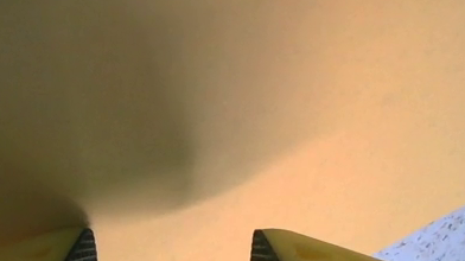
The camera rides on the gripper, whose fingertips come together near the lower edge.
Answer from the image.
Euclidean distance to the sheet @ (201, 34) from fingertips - 4.4 cm.
